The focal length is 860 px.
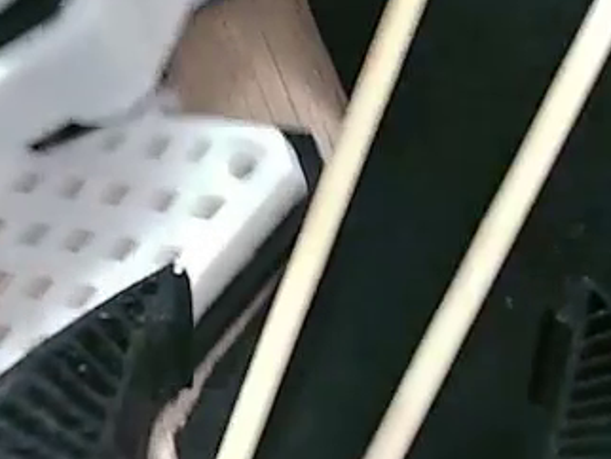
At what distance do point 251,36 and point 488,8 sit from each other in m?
0.047

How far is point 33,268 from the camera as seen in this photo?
6.21 inches

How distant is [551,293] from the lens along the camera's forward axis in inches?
6.07

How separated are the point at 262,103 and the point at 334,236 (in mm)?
31

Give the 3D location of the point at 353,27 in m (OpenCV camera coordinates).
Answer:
(0.010, -0.040, 0.167)

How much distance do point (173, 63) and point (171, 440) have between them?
7.6 cm

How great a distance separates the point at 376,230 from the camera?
16.3cm

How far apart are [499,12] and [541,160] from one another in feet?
0.096

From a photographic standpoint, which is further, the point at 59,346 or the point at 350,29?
the point at 350,29

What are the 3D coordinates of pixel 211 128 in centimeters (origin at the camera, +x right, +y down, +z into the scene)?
(-1.8, -1.9, 16.2)

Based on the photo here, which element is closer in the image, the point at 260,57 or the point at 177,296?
the point at 177,296

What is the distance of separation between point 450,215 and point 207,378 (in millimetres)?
55

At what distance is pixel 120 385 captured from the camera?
105 millimetres

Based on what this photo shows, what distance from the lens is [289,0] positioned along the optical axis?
0.568ft

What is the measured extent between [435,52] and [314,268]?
0.047m

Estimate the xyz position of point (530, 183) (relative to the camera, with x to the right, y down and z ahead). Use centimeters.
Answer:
(4.0, -0.8, 15.6)

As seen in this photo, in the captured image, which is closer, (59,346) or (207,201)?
(59,346)

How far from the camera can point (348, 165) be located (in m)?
0.161

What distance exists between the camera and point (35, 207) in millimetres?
163

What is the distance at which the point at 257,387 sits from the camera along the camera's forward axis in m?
0.159

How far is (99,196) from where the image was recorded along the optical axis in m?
0.161
